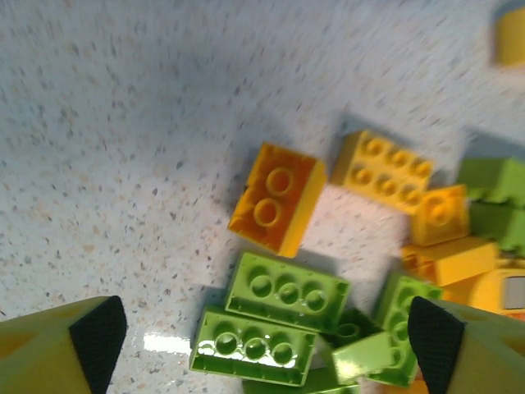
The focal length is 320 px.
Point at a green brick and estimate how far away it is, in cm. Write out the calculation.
Location: (274, 290)
Endpoints: (280, 323), (295, 265)
Apparent size = √((295 - 280)² + (323 - 265)²) = 60 px
Actual size ≈ 3.2 cm
Depth = focal length · actual size / apparent size = 320 · 3.2 / 60 = 17.1 cm
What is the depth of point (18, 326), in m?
0.071
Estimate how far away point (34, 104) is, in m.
0.151
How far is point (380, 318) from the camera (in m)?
0.189
